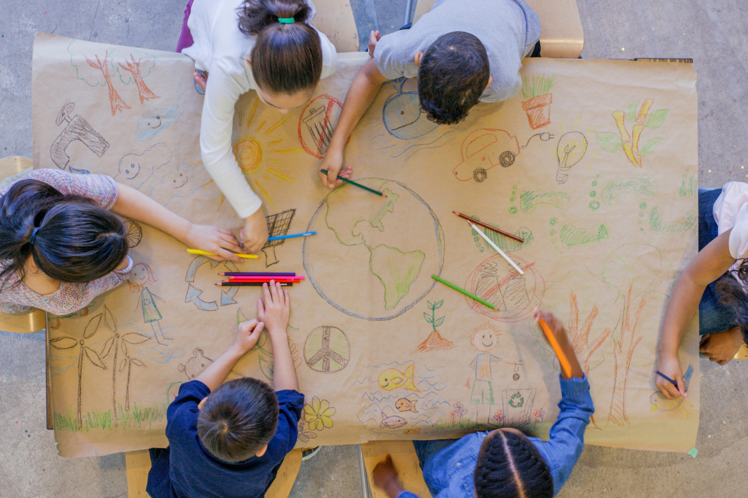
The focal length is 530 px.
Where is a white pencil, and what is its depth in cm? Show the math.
Position in the image: (497, 249)
Edge pixels: (470, 223), (523, 274)
Span in pixels = sqrt((523 - 470)^2 + (274 - 223)^2) = 74 px
True span ≈ 16.7 cm
Distance = focal length * true span / span in pixels = 530 * 16.7 / 74 = 119.6 cm
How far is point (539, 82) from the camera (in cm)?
121.8
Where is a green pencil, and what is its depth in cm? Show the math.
Position in the image: (357, 184)
Edge pixels: (321, 170), (386, 195)
Span in pixels = sqrt((386 - 321)^2 + (195 - 170)^2) = 70 px
True span ≈ 16.0 cm
Distance = focal length * true span / span in pixels = 530 * 16.0 / 70 = 121.1 cm
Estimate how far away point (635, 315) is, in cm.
120.8
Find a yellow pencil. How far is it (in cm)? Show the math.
Position in the image: (215, 255)
Edge pixels: (187, 251), (259, 256)
Span in pixels = sqrt((259 - 187)^2 + (256 - 251)^2) = 72 px
True span ≈ 16.2 cm
Distance = focal length * true span / span in pixels = 530 * 16.2 / 72 = 119.2 cm
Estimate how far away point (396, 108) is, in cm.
123.0
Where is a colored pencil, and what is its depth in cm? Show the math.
Position in the image: (488, 227)
Edge pixels: (452, 211), (523, 241)
Span in pixels = sqrt((523 - 452)^2 + (241 - 211)^2) = 77 px
True span ≈ 17.7 cm
Distance = focal length * true span / span in pixels = 530 * 17.7 / 77 = 121.8 cm
